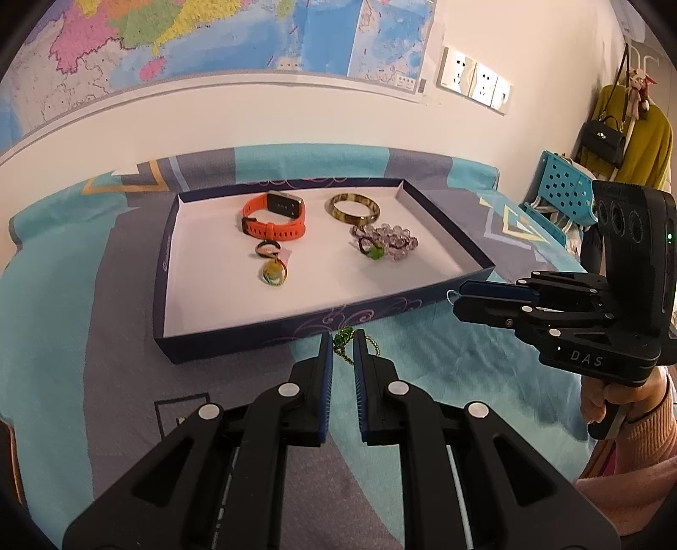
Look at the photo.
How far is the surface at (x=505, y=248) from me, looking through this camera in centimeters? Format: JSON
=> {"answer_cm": 32.4}
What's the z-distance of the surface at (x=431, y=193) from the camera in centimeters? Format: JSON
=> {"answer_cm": 39.1}
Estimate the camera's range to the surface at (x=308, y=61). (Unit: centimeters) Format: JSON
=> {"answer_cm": 26.9}
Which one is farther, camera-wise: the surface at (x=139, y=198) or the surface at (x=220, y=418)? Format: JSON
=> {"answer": "surface at (x=139, y=198)"}
